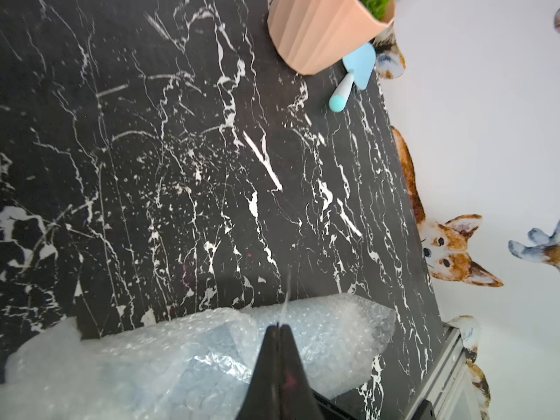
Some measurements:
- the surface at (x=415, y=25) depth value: 506 mm.
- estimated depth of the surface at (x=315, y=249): 319 mm.
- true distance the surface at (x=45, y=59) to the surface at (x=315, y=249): 313 mm.
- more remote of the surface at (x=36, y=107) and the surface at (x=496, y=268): The surface at (x=496, y=268).
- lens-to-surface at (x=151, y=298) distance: 198 mm.
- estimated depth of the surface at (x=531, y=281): 447 mm.
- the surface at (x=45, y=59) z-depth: 178 mm.
